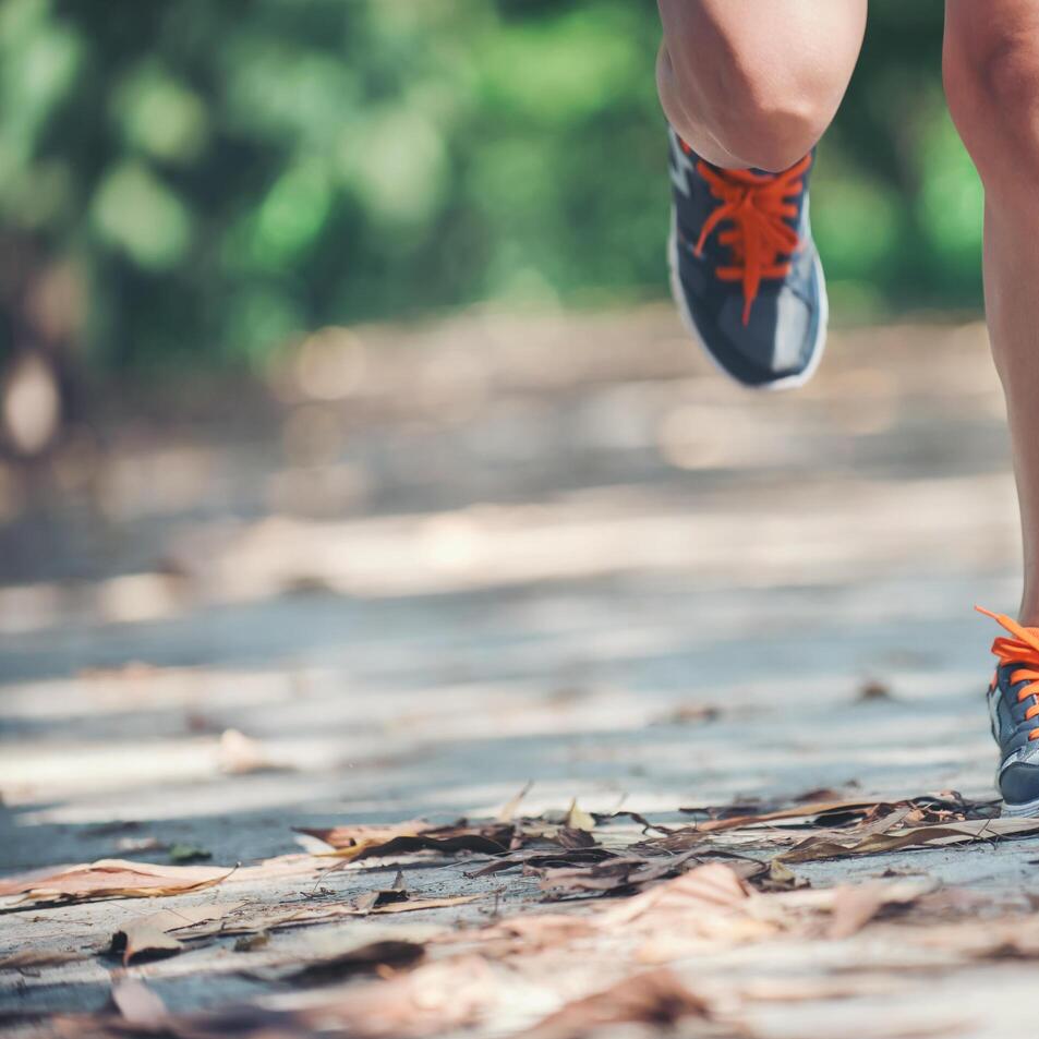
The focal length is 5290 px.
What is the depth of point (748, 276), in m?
3.666
